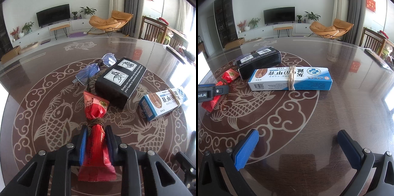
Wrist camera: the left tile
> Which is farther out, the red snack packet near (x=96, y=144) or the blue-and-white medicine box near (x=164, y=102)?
the blue-and-white medicine box
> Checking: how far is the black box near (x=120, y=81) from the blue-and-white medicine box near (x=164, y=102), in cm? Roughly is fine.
~9 centimetres
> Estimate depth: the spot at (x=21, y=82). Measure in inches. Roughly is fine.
~7 inches
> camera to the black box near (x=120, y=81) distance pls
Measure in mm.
~135 millimetres
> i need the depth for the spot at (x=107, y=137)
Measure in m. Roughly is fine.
~0.09 metres
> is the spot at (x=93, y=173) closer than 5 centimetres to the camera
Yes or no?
no
